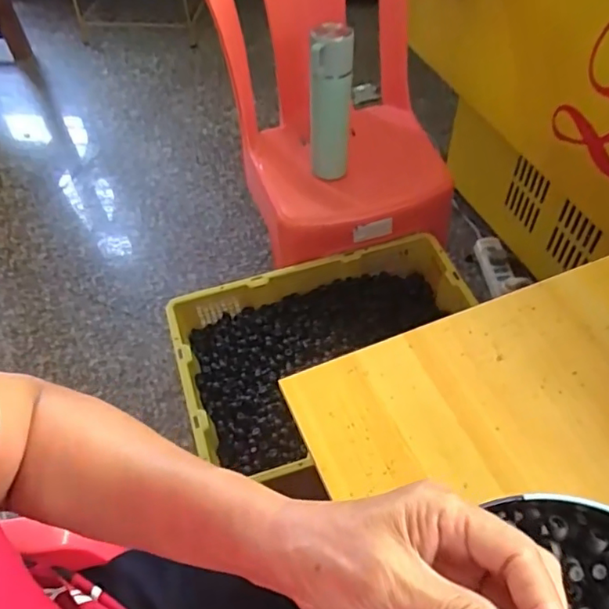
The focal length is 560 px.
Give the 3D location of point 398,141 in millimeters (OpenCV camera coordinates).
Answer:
(176, -295, 1043)

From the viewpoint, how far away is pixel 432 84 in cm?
178.6

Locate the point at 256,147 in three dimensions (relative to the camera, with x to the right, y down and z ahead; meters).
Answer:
(-0.081, -0.270, 1.006)

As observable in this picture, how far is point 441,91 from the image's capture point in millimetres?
1794

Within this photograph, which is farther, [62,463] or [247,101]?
[247,101]

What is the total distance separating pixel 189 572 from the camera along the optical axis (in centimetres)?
46.2

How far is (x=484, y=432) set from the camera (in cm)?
43.6

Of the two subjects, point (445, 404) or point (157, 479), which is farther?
point (445, 404)

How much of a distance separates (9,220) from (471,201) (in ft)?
3.625

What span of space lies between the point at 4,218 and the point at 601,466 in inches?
56.11

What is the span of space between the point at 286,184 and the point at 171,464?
2.375 feet

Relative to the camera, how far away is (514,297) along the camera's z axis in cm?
51.3

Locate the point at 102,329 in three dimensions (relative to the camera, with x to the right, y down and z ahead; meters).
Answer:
(-0.420, 0.057, 1.193)

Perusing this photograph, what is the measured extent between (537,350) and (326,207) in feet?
1.749

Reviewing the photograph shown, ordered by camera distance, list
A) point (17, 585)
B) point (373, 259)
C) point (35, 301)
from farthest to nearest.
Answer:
point (35, 301) → point (373, 259) → point (17, 585)

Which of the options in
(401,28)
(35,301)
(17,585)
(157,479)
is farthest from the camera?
(35,301)

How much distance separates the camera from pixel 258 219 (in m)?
1.365

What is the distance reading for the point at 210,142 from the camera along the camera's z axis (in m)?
1.542

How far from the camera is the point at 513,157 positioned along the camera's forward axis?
3.784 ft

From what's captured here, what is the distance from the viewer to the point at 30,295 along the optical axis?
1.258m

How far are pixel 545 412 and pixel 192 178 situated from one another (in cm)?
118.9

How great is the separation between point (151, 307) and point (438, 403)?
891mm

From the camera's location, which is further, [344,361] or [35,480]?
[344,361]
